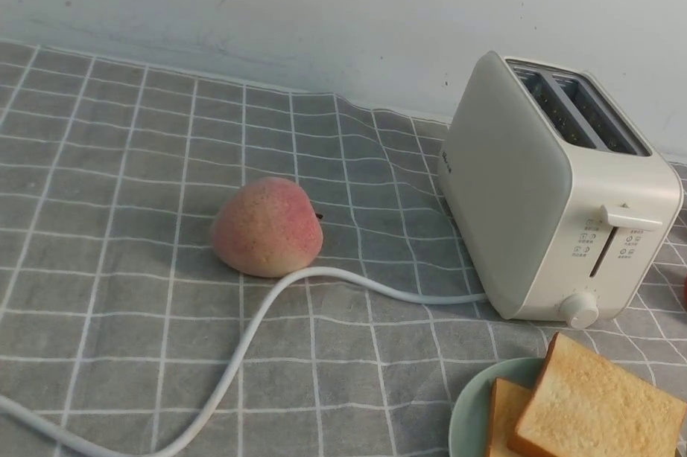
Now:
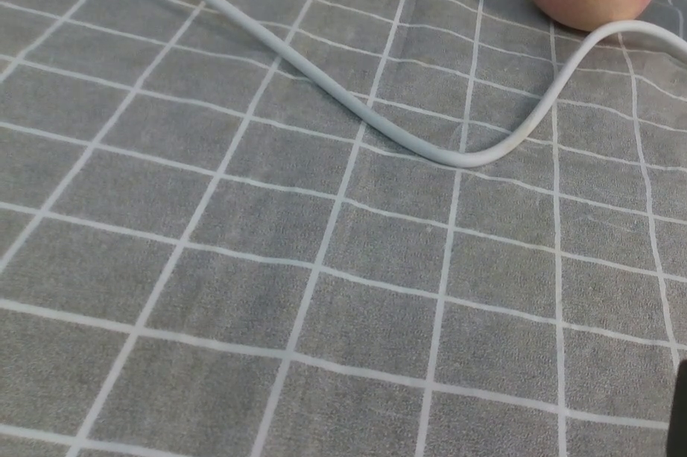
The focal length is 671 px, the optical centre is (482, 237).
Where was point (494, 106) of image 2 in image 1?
[184, 384]
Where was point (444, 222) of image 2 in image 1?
out of view
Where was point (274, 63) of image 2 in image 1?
out of view
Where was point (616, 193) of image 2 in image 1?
[295, 442]
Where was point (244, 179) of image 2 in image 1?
out of view
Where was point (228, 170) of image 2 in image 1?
out of view
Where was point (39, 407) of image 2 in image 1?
out of view
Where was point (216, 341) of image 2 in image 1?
out of view
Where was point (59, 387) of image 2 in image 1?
out of view
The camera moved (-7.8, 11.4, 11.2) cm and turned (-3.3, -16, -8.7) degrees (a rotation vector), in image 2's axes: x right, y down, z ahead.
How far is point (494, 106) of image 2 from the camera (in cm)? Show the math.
In image 1: (184, 384)
Lens distortion: small
With the camera's turn undone = (184, 384) rotated by (3.3, 16, 8.7) degrees = (376, 305)
Parallax in y = 305 - 106 = 199 px
Pixels from centre = 305 - 237 = 68 px
Depth = (focal length * move down - pixels from centre * move ahead) / parallax = (671 * 11.4 - 68 * 11.2) / 199 = (7649.4 - 761.6) / 199 = 6887.8 / 199 = 34.6 cm
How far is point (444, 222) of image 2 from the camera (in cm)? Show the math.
In image 1: out of view, so can't triangulate
Depth ≈ 27.4 cm
